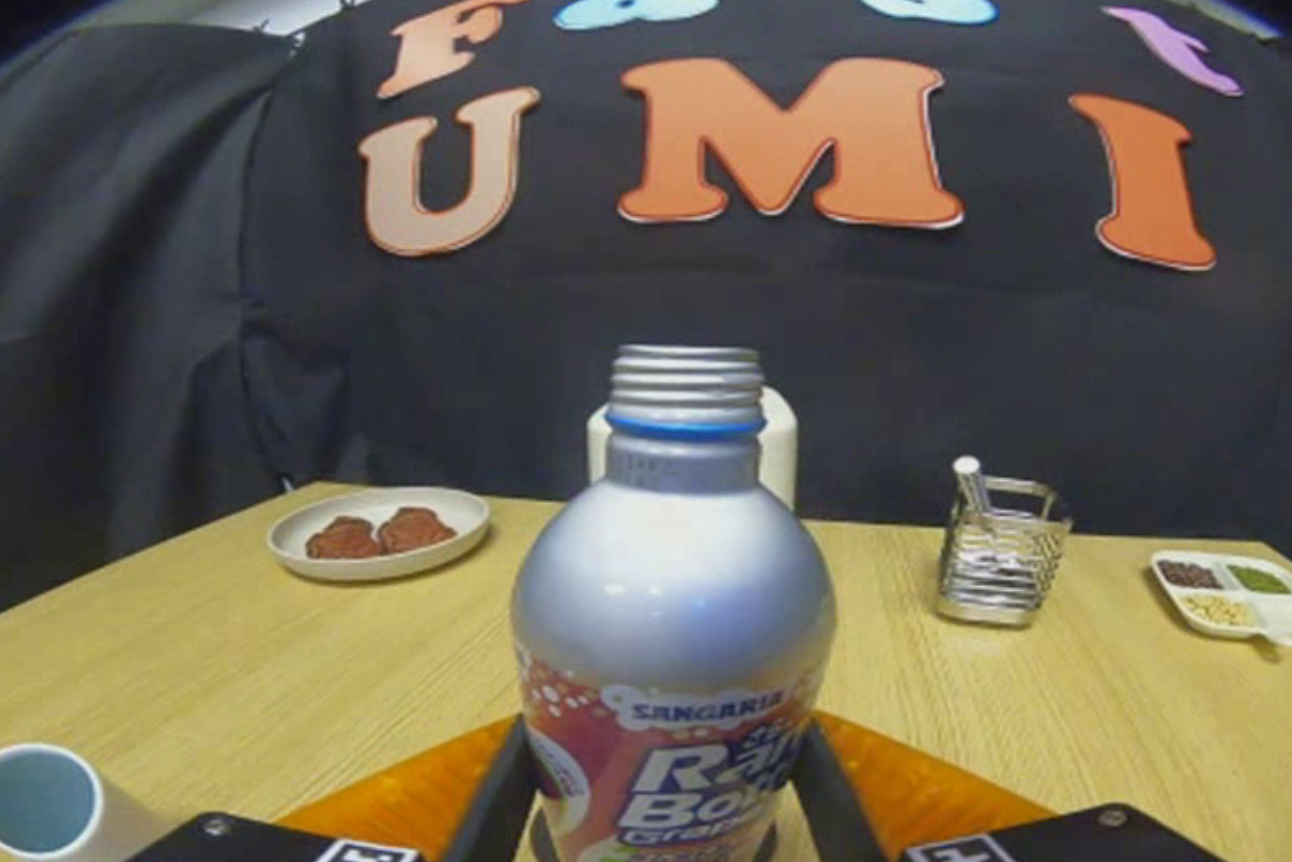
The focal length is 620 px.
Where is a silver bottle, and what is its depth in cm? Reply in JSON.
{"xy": [671, 640], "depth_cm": 9.9}
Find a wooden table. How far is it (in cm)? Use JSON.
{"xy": [205, 669], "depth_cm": 33.2}
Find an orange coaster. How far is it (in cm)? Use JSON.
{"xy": [389, 799], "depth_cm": 9.9}
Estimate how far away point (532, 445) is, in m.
0.829
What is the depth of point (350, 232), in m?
0.808
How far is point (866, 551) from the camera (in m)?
0.534
